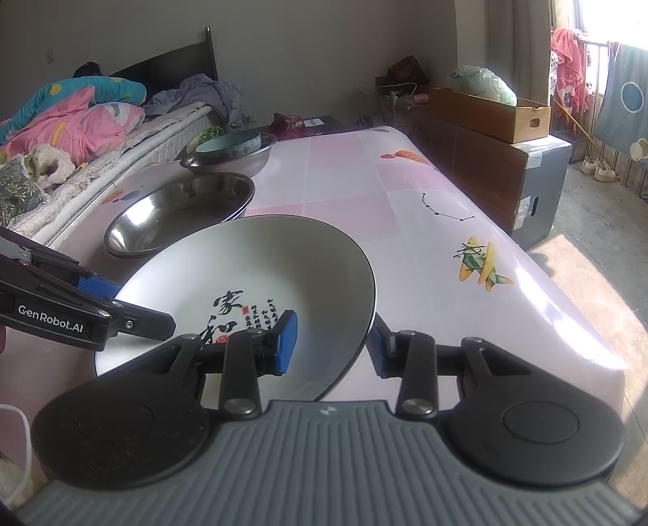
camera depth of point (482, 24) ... 107.7 centimeters
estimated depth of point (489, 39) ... 111.9 centimeters
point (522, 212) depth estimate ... 83.4 centimeters
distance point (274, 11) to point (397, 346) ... 209.0 centimeters
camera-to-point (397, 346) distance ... 9.6 centimeters
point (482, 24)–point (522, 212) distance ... 107.0 centimeters
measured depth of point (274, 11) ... 147.0 centimeters
